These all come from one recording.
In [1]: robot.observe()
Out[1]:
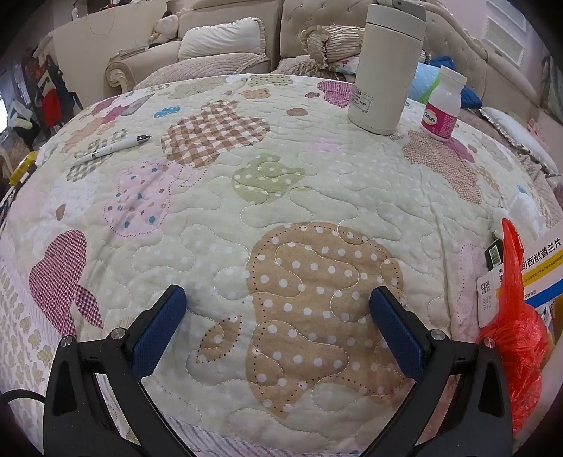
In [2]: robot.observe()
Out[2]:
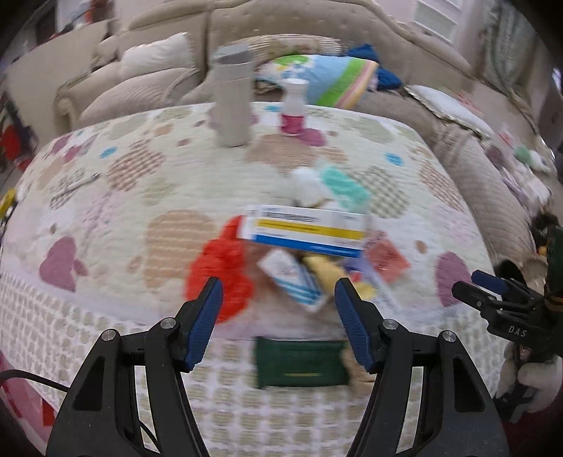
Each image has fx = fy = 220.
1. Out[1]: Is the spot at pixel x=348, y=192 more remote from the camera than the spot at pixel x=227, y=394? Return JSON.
{"estimate": true}
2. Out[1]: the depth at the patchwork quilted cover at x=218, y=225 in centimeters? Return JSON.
{"estimate_cm": 13.8}
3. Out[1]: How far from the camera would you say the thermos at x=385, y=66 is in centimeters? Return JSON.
{"estimate_cm": 14.8}
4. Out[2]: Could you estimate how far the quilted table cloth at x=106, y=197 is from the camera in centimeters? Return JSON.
{"estimate_cm": 27.0}
